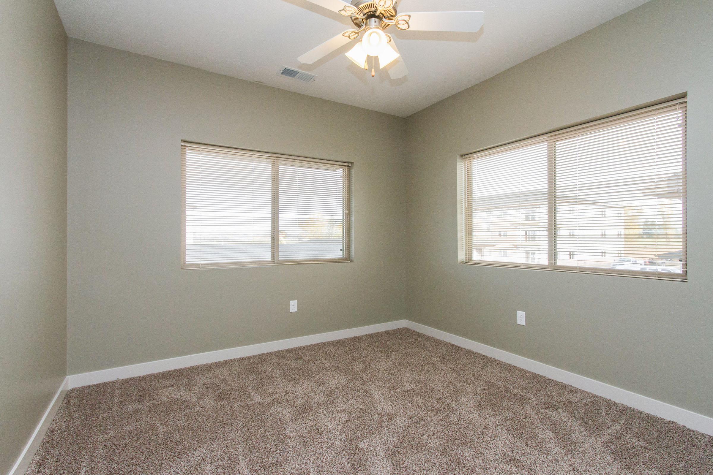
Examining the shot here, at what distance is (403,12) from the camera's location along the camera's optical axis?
1.77 m

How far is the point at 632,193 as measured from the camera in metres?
2.26

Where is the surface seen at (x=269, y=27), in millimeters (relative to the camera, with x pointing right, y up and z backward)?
(-606, 1468, -2330)

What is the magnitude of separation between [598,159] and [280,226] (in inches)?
108

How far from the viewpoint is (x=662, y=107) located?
2.12m

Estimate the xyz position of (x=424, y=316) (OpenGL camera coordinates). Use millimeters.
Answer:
(774, -904, -3828)

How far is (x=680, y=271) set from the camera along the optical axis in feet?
6.75

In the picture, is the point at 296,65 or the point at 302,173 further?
the point at 302,173

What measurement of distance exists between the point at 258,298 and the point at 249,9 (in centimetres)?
230

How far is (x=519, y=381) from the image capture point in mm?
2539

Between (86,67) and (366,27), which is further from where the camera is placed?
(86,67)

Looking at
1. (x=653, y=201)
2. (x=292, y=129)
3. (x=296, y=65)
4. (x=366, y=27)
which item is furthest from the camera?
(x=292, y=129)

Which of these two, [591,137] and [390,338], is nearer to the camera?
[591,137]

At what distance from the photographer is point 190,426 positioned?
1.93 m

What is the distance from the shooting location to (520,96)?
2.83m

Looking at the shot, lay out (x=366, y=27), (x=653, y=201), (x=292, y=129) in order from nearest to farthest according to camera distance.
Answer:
(x=366, y=27) < (x=653, y=201) < (x=292, y=129)

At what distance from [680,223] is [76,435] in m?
3.73

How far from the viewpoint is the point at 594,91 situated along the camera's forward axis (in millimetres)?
2348

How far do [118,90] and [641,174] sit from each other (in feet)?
12.5

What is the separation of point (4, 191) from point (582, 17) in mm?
3332

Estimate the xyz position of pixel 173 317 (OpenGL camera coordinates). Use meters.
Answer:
(-1.52, -0.67, -2.79)

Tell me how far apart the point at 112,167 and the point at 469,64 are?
2.99 metres

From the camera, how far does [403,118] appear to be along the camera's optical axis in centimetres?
416
